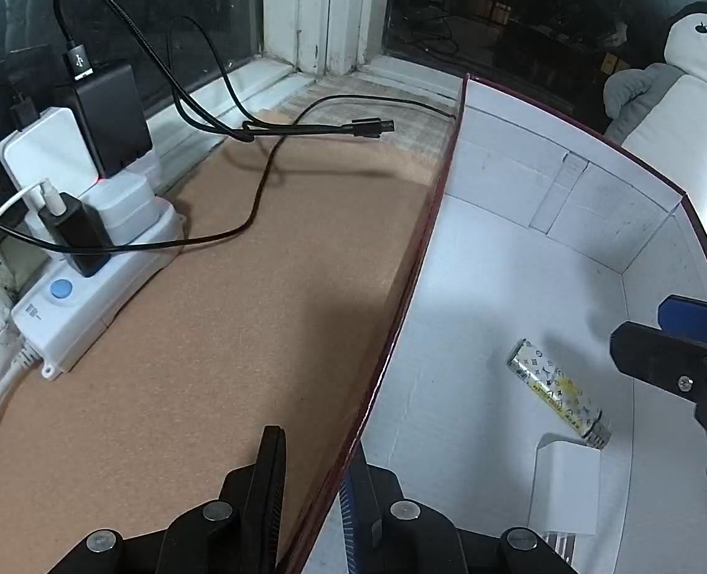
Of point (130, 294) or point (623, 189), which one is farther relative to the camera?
point (623, 189)

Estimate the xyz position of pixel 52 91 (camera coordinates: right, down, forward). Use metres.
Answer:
(-0.157, -0.116, 0.141)

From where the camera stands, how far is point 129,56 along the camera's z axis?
23.0cm

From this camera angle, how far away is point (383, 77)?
43.9cm

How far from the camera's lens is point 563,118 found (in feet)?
0.698

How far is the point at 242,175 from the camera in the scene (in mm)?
285

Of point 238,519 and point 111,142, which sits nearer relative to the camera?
point 238,519

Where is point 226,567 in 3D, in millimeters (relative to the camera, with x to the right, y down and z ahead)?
(-24, 55, 58)

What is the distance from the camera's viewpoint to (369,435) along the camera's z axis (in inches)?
6.83

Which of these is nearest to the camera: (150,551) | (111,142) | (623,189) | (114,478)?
(150,551)

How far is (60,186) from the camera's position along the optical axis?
6.39 inches

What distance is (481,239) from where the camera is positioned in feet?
0.886

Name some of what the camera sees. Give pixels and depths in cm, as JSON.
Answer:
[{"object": "white plug adapter", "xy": [567, 495], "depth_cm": 14.5}, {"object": "white power strip", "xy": [94, 293], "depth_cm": 17.5}, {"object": "patterned lighter-like stick", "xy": [558, 389], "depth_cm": 19.2}]

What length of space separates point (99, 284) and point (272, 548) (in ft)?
0.580

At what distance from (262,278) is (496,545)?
0.630 feet

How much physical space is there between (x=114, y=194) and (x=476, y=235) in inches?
9.45

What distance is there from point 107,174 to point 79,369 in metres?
0.116

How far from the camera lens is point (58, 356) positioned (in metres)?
0.158
